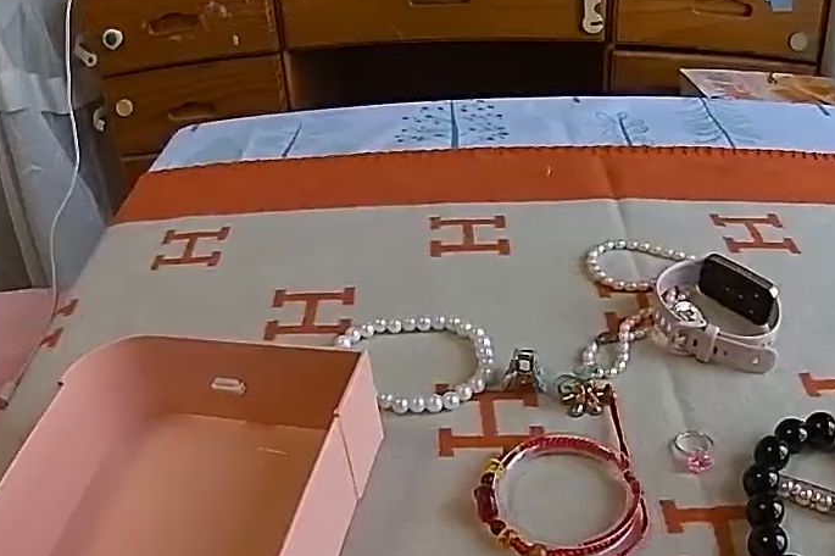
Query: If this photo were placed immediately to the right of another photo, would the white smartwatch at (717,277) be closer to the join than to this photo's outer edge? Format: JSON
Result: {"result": "no"}
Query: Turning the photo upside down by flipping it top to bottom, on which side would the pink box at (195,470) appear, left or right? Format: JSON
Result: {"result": "left"}
